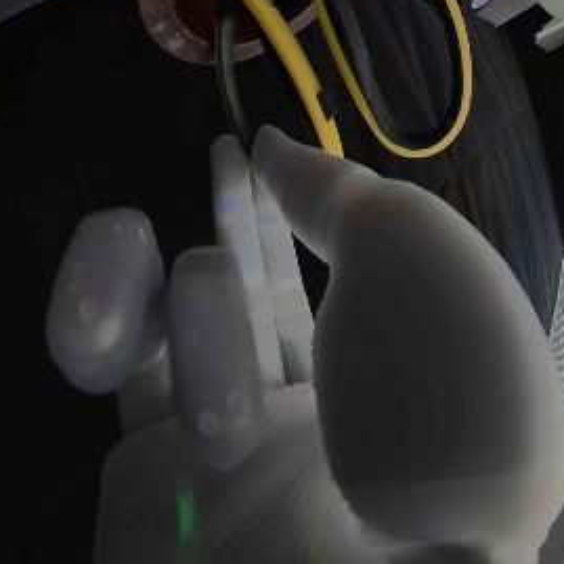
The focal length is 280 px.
### Let me know the depth of the spot at pixel column 401, row 101.
0.704 metres

### From the spot at pixel column 504, row 152, how far is the spot at pixel column 430, row 74?
0.780 metres

### If I'm looking through this camera, how far away is the spot at pixel column 416, row 80?
0.754 metres

